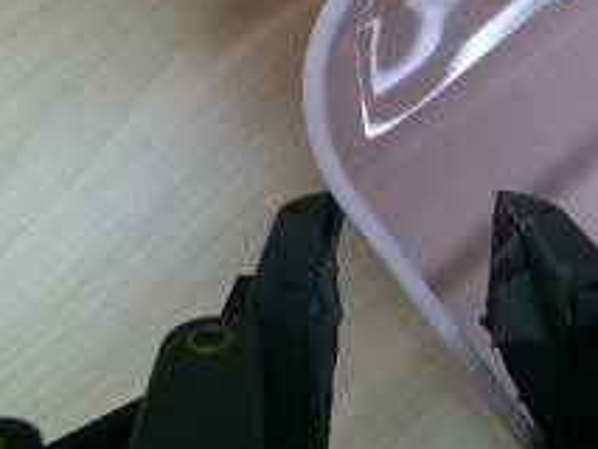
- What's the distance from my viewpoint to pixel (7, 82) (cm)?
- It's 22 centimetres away.
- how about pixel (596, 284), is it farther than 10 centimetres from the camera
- no
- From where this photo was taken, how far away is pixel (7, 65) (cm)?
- That's 22 centimetres.
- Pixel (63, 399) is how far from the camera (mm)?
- Its depth is about 207 millimetres.
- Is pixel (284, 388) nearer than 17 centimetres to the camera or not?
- yes
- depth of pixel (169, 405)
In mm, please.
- 63 millimetres.
